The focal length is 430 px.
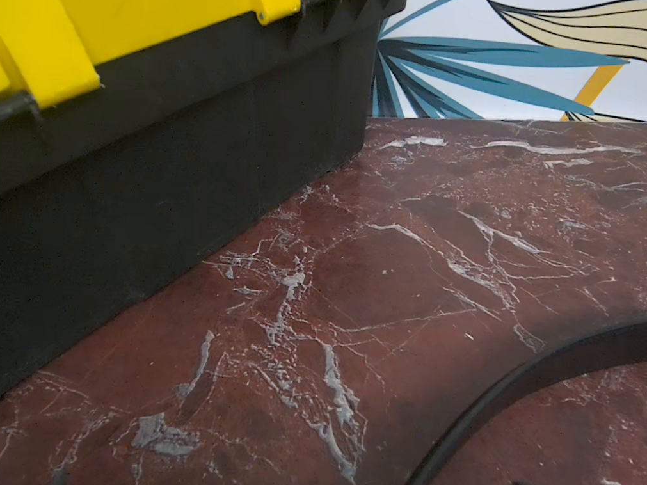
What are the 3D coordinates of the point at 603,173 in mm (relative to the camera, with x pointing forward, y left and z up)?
(346, -210, 48)

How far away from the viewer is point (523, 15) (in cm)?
38.7

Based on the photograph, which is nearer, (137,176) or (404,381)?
(137,176)

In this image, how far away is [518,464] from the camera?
18.9 cm

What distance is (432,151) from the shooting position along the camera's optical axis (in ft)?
1.195

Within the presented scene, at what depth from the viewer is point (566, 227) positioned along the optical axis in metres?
0.302

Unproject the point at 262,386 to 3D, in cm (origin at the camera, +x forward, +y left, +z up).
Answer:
(20.8, 3.1, -6.7)

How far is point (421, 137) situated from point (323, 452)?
0.269 m

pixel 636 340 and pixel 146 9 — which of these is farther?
pixel 636 340

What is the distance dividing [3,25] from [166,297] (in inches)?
6.05

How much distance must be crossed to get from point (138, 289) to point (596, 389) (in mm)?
238

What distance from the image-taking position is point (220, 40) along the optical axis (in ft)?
0.603

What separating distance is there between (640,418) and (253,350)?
7.24 inches

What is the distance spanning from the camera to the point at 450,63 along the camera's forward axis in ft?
1.347

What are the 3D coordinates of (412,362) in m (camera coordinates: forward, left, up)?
(0.223, -0.044, -0.058)

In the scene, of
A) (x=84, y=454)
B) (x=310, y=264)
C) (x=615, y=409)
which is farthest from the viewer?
(x=310, y=264)

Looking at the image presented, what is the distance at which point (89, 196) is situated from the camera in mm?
178

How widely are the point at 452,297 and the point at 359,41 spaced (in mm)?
156

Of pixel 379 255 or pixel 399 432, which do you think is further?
pixel 379 255

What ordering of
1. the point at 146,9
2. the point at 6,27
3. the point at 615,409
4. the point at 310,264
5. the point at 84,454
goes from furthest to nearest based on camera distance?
the point at 310,264 > the point at 615,409 > the point at 84,454 > the point at 146,9 > the point at 6,27

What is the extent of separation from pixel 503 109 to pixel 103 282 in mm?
388

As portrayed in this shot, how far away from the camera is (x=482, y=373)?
0.220 m

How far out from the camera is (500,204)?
31.7 cm
